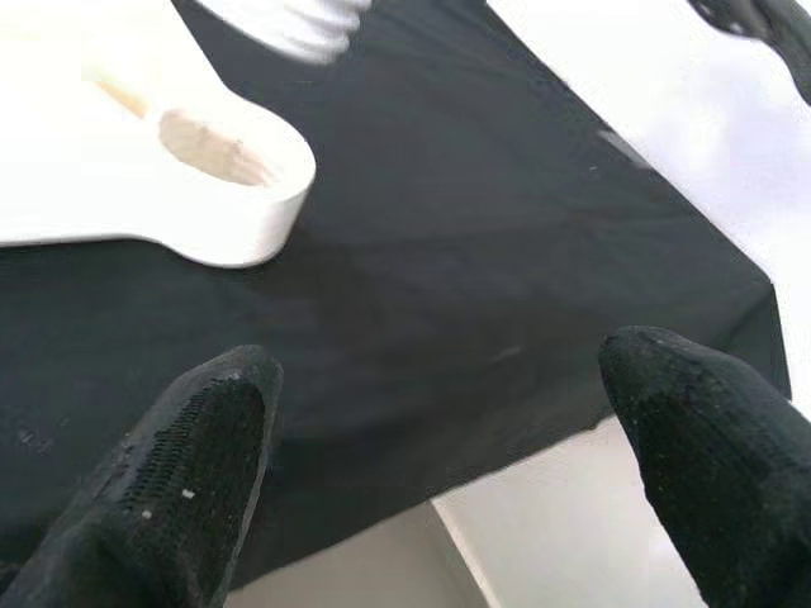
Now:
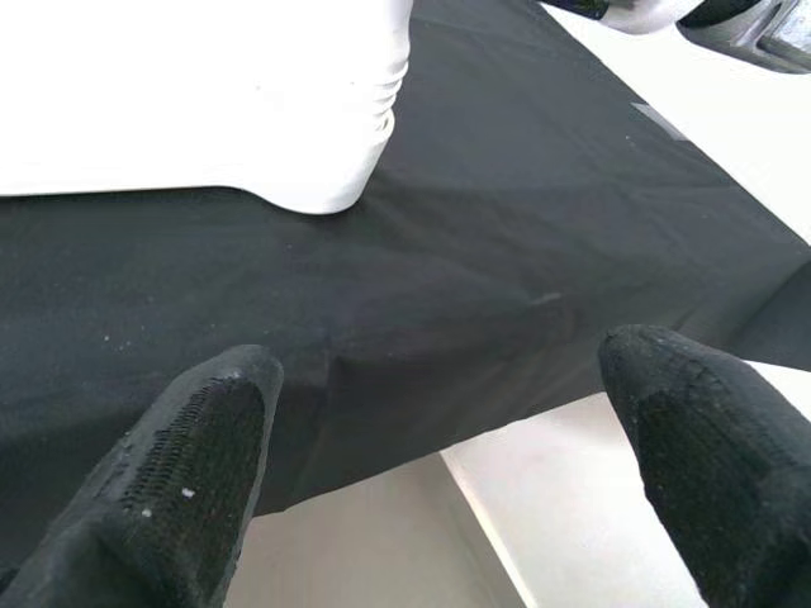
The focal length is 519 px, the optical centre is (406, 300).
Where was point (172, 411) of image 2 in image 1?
on the gripper
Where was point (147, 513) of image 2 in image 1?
on the gripper
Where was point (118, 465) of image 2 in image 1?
on the gripper
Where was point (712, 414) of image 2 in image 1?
on the gripper
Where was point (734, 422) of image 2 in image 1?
on the gripper
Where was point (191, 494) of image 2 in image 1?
on the gripper
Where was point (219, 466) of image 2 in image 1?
on the gripper
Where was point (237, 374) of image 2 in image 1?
on the gripper
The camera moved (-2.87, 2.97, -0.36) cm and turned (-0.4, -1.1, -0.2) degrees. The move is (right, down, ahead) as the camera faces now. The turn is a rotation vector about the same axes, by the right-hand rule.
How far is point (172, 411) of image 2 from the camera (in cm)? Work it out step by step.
Same point in image 1: it moves with the camera, so can't triangulate
Estimated depth: about 7.2 cm
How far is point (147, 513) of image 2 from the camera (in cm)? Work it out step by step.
Same point in image 1: it moves with the camera, so can't triangulate
Estimated depth: about 5.9 cm
